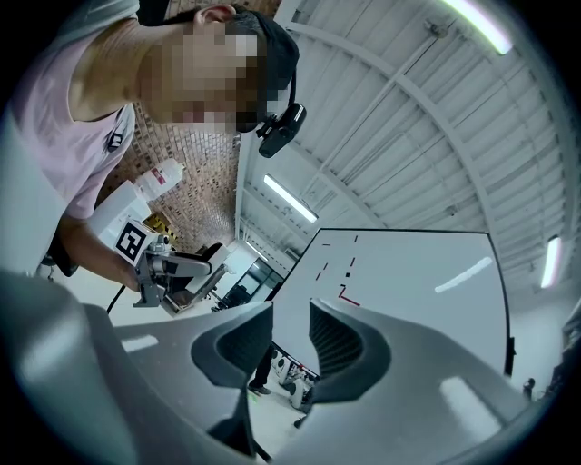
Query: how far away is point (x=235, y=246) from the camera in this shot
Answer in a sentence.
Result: I'd estimate 5.61 m.
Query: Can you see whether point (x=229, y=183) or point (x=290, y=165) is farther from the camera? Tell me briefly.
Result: Probably point (x=229, y=183).
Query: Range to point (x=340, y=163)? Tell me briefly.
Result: 1.82 m from the camera.
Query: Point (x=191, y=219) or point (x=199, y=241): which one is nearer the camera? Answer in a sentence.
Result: Point (x=191, y=219) is closer.
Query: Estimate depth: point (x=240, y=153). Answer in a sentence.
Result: I'd estimate 2.26 m.
